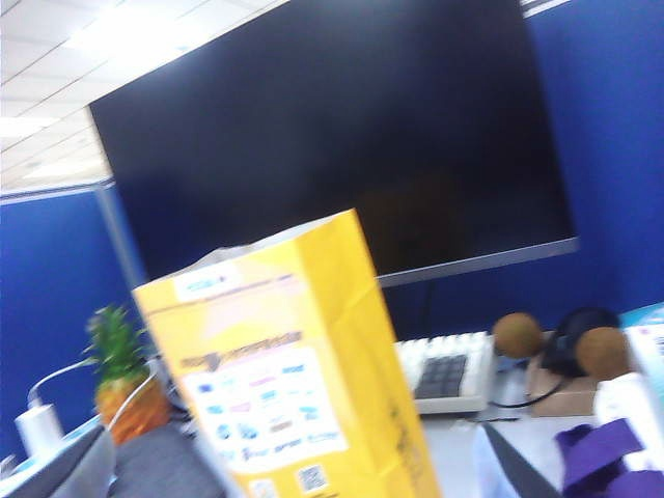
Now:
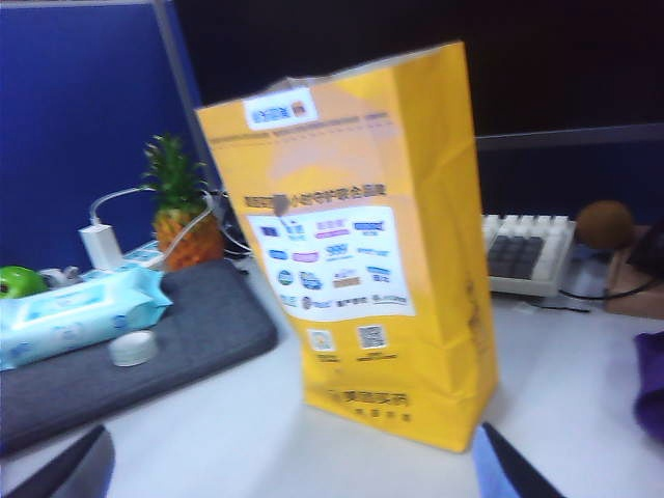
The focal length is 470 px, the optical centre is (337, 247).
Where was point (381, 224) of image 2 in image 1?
[303, 366]
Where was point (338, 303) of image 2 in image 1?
[275, 449]
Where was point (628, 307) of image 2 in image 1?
[549, 409]
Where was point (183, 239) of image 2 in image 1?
[125, 409]
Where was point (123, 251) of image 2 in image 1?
[64, 432]
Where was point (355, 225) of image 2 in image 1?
[281, 371]
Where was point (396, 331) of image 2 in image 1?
[333, 468]
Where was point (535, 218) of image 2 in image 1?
[458, 337]
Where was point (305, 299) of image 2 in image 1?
[244, 450]
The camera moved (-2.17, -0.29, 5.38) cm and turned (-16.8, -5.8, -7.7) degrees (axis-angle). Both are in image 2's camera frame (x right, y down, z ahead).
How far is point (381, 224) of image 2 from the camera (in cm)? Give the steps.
In image 1: (303, 366)
Lens distortion: small
With the camera's turn undone = (303, 366) rotated by (16.8, 5.8, 7.7) degrees = (345, 224)
Disparity in x = 345 - 381 = -36 px
Pixels from centre = 345 - 337 = 8 px
Depth = (focal length × move right - pixels from centre × move ahead) / disparity = (470 × (-2.17) - 8 × 5.38) / (-36) = (-1019.9 - 43.04) / (-36) = -1062.94 / (-36) = 29.5 cm
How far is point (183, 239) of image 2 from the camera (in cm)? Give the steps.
In image 1: (125, 409)
Lens distortion: small
With the camera's turn undone = (125, 409) rotated by (16.8, 5.8, 7.7) degrees = (179, 238)
Disparity in x = 179 - 183 = -4 px, too small to triangulate
Depth ≈ 75.2 cm
